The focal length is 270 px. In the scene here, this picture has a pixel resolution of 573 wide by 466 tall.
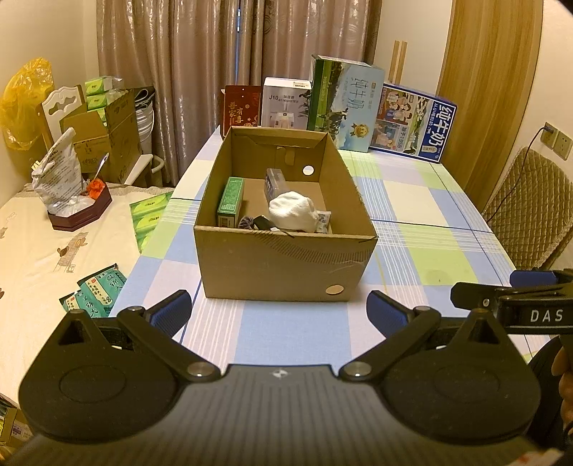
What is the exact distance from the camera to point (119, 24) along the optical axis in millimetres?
1165

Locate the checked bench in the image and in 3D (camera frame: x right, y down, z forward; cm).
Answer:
(412, 200), at (33.4, -6.8, 61.6)

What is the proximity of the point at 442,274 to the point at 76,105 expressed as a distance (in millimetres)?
1739

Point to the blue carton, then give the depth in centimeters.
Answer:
[412,122], 74.2 centimeters

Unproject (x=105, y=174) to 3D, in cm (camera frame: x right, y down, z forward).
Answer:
(-80.9, -24.7, 103.6)

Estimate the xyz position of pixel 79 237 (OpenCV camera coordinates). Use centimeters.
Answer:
(-74.1, 3.8, 78.7)

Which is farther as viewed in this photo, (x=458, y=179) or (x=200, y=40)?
(x=200, y=40)

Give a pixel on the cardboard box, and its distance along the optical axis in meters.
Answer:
[286, 265], 0.322 meters

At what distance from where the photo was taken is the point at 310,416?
4.5 centimetres

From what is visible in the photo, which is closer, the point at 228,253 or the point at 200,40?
the point at 228,253

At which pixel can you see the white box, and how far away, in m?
(285, 102), 0.699 m

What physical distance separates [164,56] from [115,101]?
0.580 m

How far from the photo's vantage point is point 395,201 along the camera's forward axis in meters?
0.607

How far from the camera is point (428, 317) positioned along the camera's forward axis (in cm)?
8.2

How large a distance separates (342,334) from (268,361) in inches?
4.26

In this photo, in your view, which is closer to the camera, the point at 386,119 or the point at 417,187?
the point at 417,187

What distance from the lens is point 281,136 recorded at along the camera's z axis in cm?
55.0

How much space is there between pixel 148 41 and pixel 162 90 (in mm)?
369

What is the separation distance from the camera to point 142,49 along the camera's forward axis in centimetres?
130.1

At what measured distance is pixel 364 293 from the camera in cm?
39.8

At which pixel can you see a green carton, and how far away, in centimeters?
(230,200), 44.9 centimeters

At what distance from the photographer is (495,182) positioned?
3.153 feet
